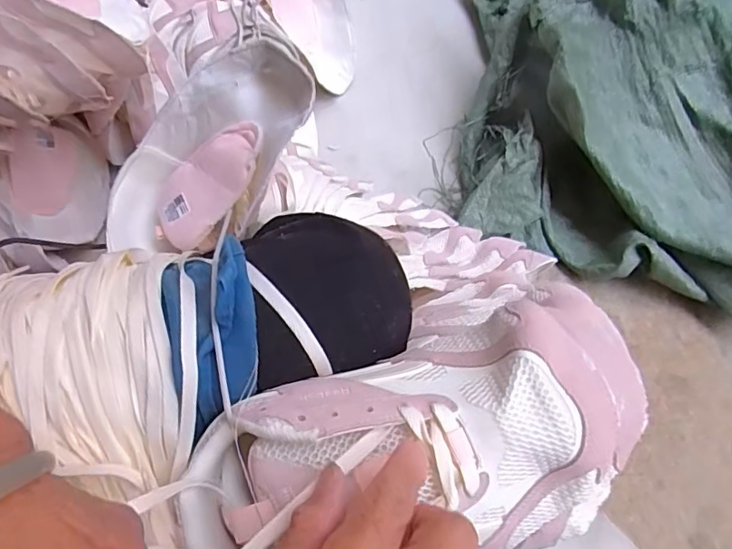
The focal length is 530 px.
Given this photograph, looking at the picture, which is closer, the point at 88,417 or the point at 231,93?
the point at 88,417

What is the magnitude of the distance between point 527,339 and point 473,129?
582 millimetres

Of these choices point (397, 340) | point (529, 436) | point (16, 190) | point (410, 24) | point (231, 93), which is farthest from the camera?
point (410, 24)

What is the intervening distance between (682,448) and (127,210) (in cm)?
75.3

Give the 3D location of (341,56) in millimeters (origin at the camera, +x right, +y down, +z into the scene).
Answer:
(-40, -339, 837)

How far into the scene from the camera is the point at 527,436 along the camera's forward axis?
0.848ft

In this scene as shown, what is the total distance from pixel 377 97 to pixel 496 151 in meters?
0.215

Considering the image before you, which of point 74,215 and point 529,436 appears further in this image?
point 74,215

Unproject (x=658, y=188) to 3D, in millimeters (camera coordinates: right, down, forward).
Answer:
(374, -110, 711)

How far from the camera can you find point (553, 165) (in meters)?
0.880

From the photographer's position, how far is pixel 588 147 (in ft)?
2.282

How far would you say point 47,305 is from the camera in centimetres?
29.8

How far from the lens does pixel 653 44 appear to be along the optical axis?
69.8cm

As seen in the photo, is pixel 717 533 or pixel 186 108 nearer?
pixel 186 108

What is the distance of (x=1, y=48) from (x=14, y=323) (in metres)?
0.392

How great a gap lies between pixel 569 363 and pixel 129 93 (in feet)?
2.228

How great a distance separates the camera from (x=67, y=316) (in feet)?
0.953

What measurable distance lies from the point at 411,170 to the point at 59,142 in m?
0.505

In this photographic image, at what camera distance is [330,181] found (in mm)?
597

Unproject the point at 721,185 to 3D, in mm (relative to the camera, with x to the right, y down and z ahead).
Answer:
(461, -114, 725)

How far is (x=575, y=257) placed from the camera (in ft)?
2.525

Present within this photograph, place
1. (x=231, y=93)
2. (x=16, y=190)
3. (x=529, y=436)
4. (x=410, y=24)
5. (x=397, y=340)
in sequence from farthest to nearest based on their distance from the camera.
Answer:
(x=410, y=24) > (x=16, y=190) > (x=231, y=93) > (x=397, y=340) > (x=529, y=436)

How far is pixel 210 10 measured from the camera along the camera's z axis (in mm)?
690
